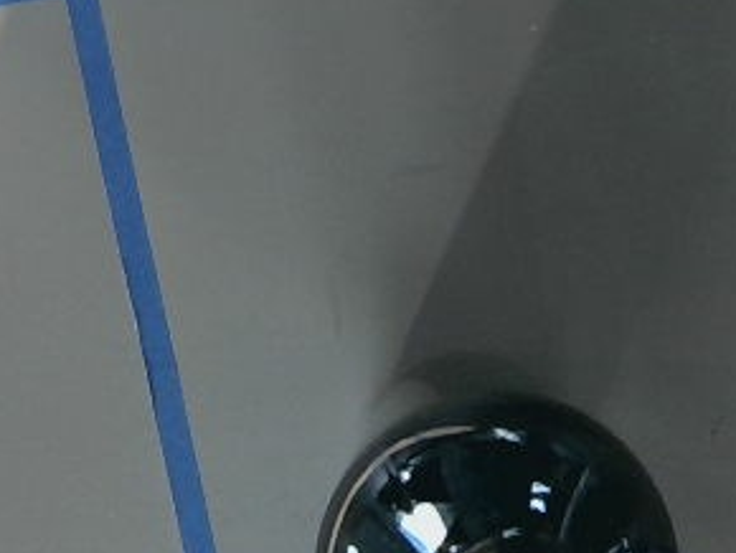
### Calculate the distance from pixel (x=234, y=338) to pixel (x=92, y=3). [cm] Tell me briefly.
About 11.8 centimeters, straight-line.

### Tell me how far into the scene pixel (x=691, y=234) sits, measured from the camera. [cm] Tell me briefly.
Its depth is about 37.4 centimeters.

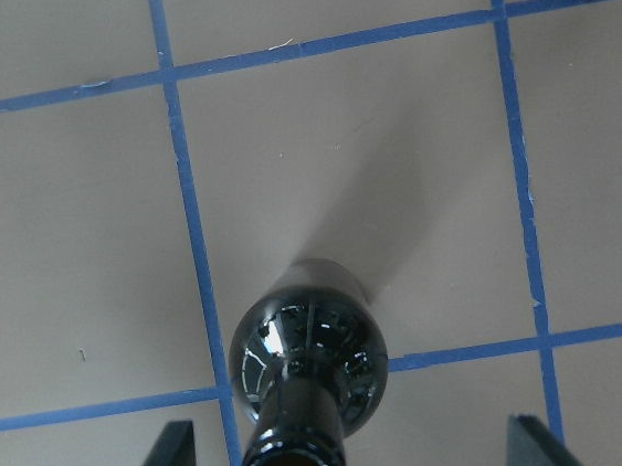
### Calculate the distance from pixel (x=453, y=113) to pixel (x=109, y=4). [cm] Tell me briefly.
About 26.1 centimeters, straight-line.

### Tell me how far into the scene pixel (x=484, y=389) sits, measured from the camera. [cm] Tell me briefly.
Its depth is about 37.6 centimeters.

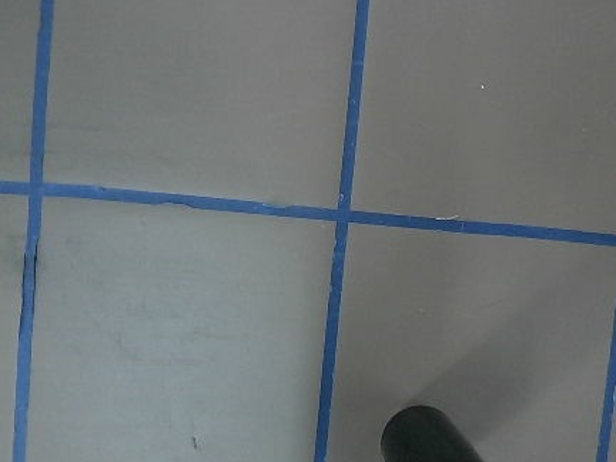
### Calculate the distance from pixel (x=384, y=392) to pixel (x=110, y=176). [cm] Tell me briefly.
About 28.0 centimeters, straight-line.

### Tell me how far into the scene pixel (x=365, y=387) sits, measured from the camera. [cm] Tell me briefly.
Its depth is about 53.8 centimeters.

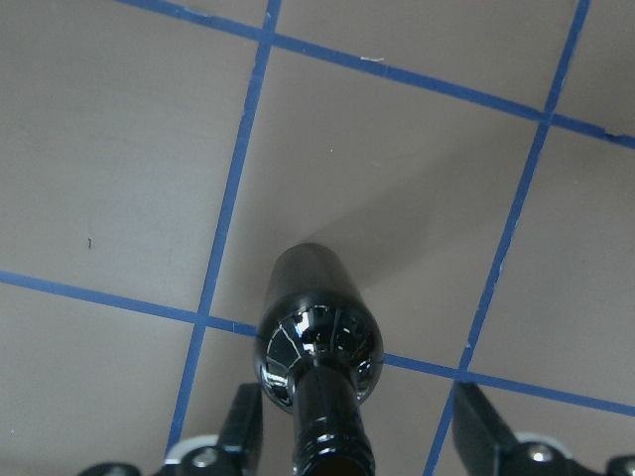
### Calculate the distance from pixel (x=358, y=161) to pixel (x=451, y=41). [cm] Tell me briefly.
About 12.9 centimeters, straight-line.

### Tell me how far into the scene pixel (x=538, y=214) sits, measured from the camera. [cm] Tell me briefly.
Its depth is about 42.0 centimeters.

